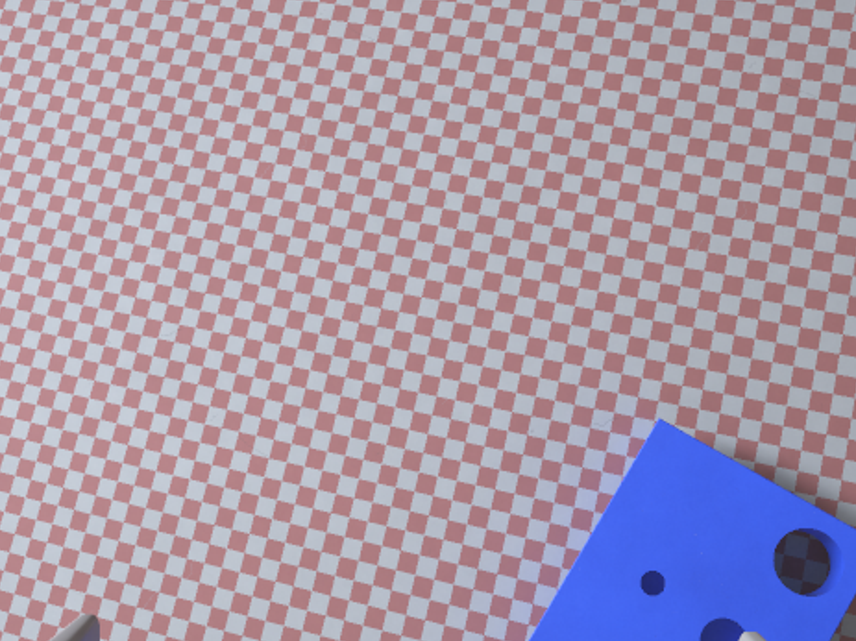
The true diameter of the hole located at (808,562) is 28 millimeters.
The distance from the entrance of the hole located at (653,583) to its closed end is 9 millimeters.
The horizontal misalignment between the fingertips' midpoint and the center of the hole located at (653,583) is 42 millimeters.
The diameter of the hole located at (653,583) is 11 millimeters.
